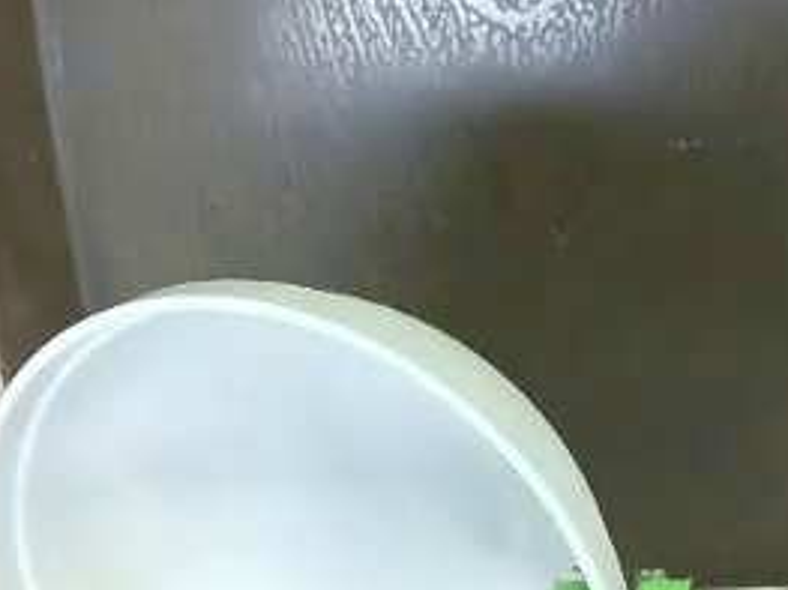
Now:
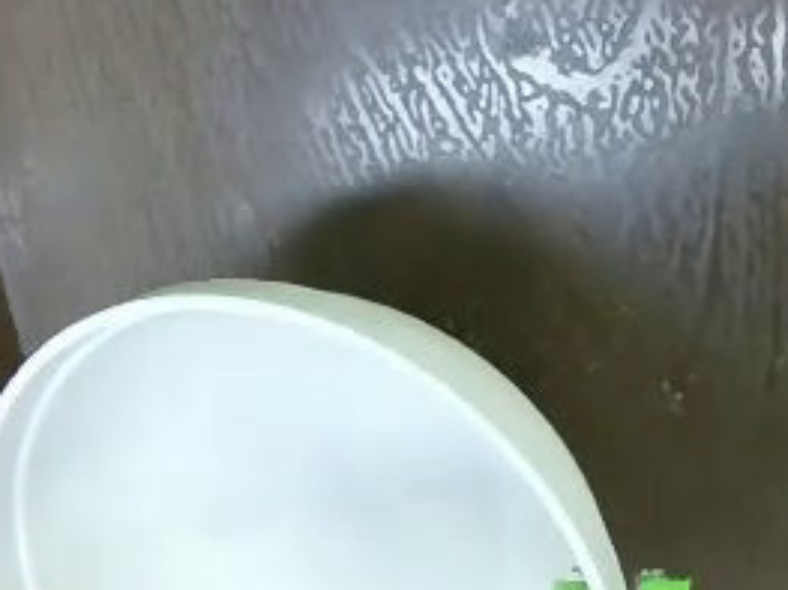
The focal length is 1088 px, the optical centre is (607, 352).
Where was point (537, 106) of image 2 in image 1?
[480, 30]
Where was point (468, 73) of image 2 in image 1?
[432, 3]
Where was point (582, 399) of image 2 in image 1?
[492, 243]
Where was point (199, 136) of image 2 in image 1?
[227, 28]
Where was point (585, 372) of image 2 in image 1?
[496, 223]
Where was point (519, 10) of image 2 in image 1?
out of view
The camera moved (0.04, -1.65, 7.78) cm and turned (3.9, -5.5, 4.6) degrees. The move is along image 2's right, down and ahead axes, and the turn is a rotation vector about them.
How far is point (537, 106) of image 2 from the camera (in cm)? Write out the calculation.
In image 1: (480, 30)
Lens distortion: too large to triangulate
Depth: about 18.8 cm
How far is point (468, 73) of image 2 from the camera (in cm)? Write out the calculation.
In image 1: (432, 3)
Lens distortion: too large to triangulate
Depth: about 18.7 cm
